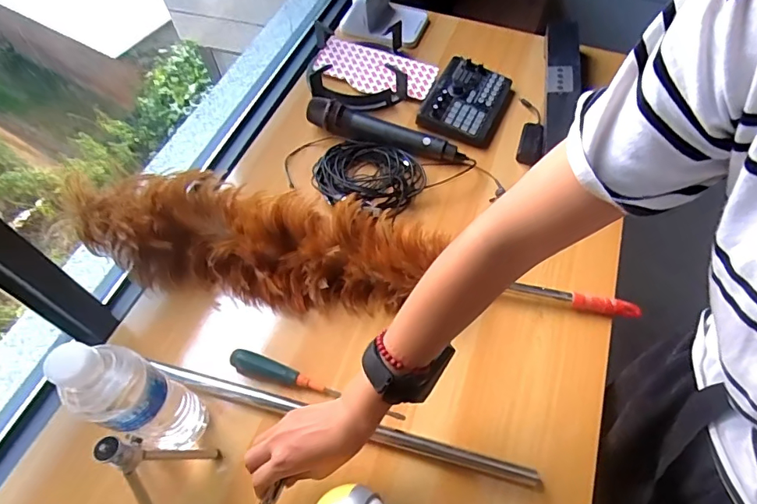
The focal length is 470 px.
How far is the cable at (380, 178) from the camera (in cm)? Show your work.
Edges: (313, 166), (424, 187)
True span: about 17.3 cm
Span in pixels = sqrt((424 - 313)^2 + (187 - 166)^2) = 113 px
Depth = focal length * true span / span in pixels = 470 * 17.3 / 113 = 72.0 cm
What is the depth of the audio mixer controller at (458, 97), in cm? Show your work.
Edges: (482, 64), (447, 138)
True span: about 14.0 cm
Span in pixels = sqrt((482 - 447)^2 + (138 - 64)^2) = 82 px
Depth = focal length * true span / span in pixels = 470 * 14.0 / 82 = 80.2 cm
